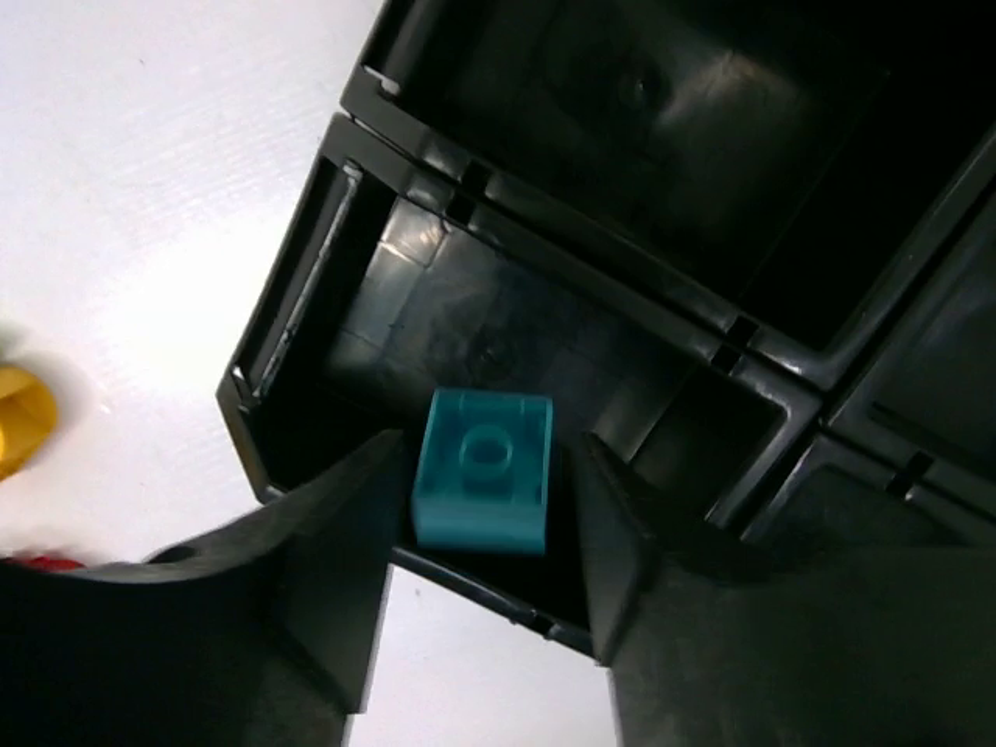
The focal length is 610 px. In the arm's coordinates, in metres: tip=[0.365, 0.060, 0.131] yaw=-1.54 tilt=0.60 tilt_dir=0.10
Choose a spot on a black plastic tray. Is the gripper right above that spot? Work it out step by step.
Black plastic tray: at (755, 164)
Where the gripper would land: (487, 447)
Gap right in the picture ≈ 0.095 m
Gap up in the picture ≈ 0.072 m
Picture right, in the arm's axes = (cos(yaw), sin(yaw)) = (cos(-1.54), sin(-1.54)) = (0.031, -1.000)
Picture up, in the arm's axes = (-sin(yaw), cos(yaw)) = (1.000, 0.031)
Move = gap right × picture right + gap up × picture up = 0.095 × (0.031, -1.000) + 0.072 × (1.000, 0.031) = (0.075, -0.093) m
Goal = tip + move = (0.365, 0.060) + (0.075, -0.093) = (0.440, -0.033) m
Distance to move = √(0.075² + (-0.093)²) = 0.119 m
Lined up (within 0.02 m)? 0.119 ≥ 0.02, so no
